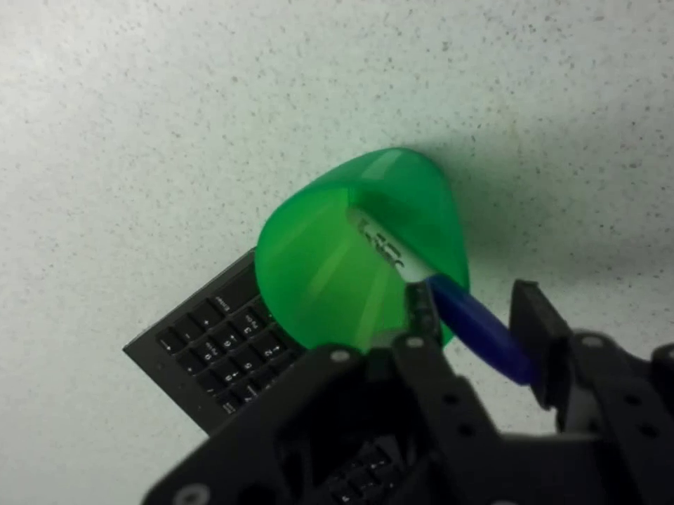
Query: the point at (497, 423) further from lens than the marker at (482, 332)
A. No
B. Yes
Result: B
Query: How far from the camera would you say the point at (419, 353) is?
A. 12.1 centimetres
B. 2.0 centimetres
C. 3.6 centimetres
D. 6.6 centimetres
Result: A
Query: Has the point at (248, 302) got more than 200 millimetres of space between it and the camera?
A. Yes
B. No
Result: A
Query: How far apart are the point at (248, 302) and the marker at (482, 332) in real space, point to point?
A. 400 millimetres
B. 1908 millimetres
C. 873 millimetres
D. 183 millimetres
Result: D
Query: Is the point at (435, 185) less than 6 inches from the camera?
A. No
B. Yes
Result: A
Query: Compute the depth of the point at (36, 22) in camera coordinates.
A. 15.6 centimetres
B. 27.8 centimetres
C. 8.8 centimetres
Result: B
